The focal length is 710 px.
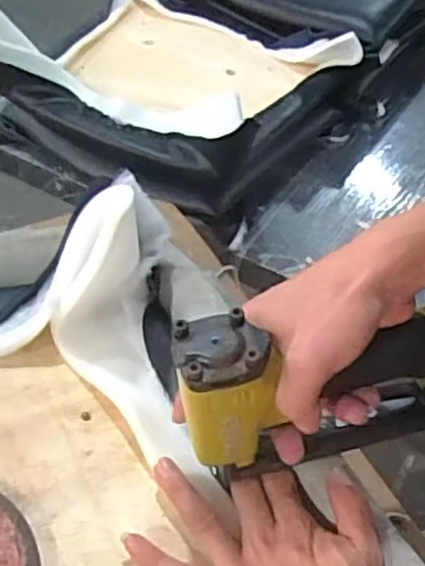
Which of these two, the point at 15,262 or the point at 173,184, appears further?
the point at 173,184

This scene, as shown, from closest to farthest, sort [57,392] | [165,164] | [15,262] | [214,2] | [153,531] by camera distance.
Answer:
1. [153,531]
2. [57,392]
3. [15,262]
4. [165,164]
5. [214,2]

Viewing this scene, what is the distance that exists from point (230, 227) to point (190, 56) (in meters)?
0.34

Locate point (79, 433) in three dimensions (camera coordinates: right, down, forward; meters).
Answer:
(-0.092, 0.105, 0.492)

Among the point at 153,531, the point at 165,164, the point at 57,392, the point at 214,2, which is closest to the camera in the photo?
the point at 153,531

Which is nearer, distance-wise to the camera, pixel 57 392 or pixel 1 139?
pixel 57 392

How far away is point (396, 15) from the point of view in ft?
4.32

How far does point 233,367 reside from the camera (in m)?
0.36

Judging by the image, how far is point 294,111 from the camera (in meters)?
1.22

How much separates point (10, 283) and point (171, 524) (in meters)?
0.24

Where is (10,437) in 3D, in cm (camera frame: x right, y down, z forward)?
(-13.6, 10.4, 47.9)

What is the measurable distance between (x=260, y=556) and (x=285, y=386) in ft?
0.38

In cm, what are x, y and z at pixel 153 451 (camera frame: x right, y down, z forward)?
(-4.0, 11.6, 48.5)

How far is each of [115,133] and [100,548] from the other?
0.78m

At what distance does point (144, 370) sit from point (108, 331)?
0.05 metres

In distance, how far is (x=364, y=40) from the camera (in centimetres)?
123.2

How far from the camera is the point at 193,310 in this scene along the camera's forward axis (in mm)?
558

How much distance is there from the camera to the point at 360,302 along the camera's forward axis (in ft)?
1.22

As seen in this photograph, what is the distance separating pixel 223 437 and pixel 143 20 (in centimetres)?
110.9

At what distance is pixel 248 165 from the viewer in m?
1.14

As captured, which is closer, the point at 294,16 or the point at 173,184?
the point at 173,184

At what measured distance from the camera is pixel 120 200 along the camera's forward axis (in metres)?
0.50

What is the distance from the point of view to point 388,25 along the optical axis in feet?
4.31
